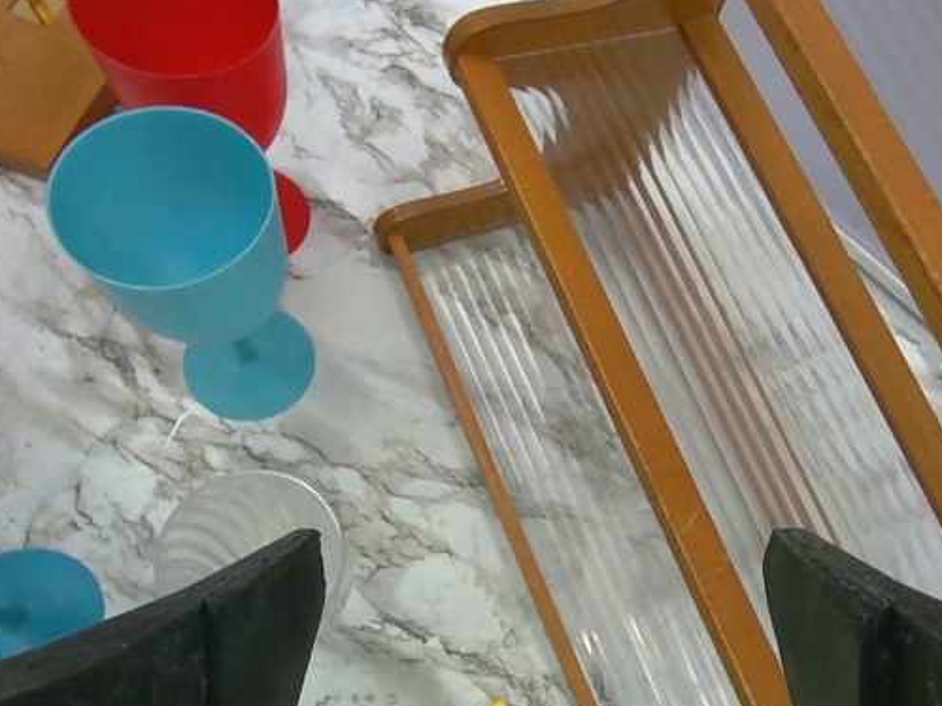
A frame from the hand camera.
- Can the hand, opened 33 mm, get around the blue plastic goblet located at (163, 193)? Return a boolean.
- false
- How far does the camera sit from the blue plastic goblet located at (163, 193)?
- 323 mm
